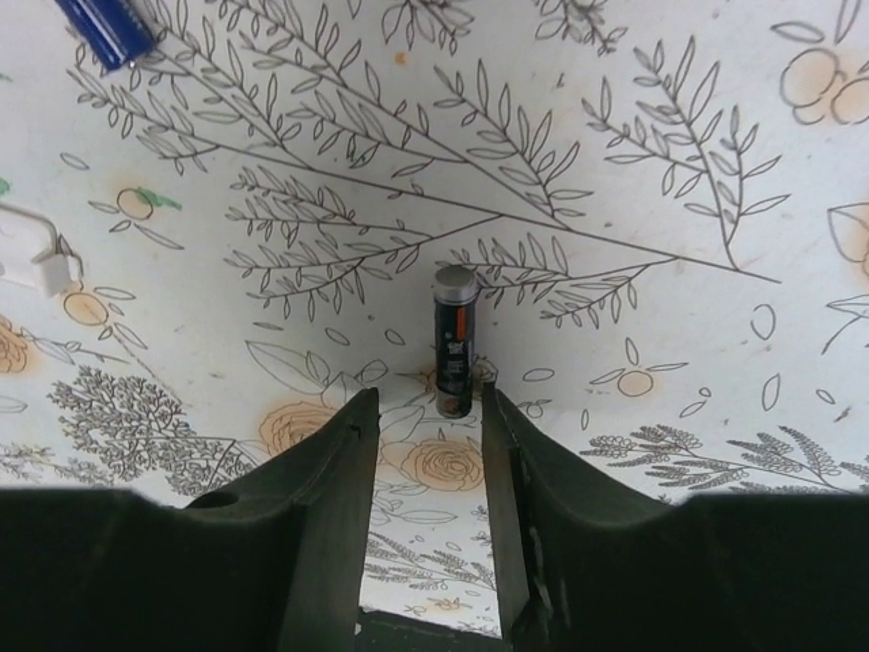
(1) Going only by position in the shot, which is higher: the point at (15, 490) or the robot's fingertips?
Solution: the robot's fingertips
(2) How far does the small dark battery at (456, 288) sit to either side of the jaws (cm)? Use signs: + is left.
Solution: -0.6
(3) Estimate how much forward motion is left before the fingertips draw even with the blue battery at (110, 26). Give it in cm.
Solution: 1.9
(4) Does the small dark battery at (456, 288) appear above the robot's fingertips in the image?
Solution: yes
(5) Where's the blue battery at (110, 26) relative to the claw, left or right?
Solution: left
